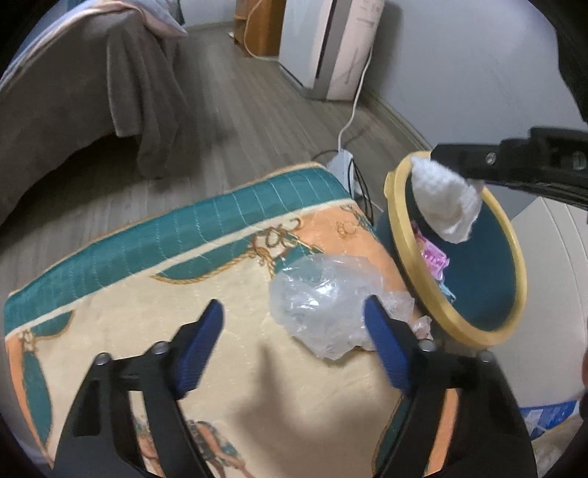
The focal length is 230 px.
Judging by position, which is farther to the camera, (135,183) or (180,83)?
(180,83)

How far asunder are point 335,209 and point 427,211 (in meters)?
0.119

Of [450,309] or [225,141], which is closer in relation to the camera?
[450,309]

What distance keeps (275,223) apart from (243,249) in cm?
3.5

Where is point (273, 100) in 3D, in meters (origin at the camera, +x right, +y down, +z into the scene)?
(-0.079, -0.534, 0.727)

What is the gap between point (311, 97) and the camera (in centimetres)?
75.7

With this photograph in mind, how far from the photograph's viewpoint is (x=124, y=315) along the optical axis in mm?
144

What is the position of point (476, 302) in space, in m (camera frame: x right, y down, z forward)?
(0.294, 0.096, 0.267)

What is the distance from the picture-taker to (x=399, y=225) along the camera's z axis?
18.2cm

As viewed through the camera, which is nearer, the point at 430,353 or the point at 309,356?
the point at 430,353

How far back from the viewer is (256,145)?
59.0 cm

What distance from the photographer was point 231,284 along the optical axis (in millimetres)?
172

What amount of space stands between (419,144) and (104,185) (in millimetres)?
1018

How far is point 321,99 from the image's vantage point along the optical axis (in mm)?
774

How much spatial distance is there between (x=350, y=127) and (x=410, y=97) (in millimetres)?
264

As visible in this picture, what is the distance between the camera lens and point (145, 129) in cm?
39.6

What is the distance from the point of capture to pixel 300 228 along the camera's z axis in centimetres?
19.7

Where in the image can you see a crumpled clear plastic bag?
(327, 298)
